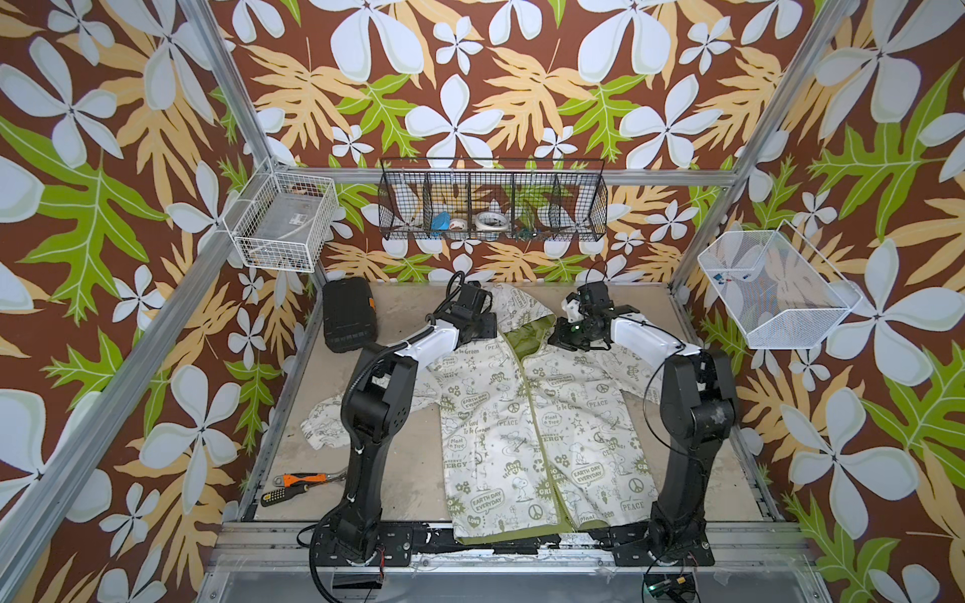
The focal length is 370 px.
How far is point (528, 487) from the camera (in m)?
0.83
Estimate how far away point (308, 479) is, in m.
0.83
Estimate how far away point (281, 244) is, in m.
0.77
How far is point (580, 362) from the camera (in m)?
1.02
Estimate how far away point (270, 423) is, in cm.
97.1
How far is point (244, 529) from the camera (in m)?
0.79
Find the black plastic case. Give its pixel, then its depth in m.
(348, 304), 1.106 m
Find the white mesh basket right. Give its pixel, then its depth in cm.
(761, 275), 89.2 cm
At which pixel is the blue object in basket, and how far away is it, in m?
(441, 221), 0.940 m
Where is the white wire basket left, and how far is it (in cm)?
(282, 219), 87.3 cm
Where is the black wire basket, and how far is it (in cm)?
(517, 199), 99.5 cm
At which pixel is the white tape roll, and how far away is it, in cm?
(485, 220), 100.7 cm
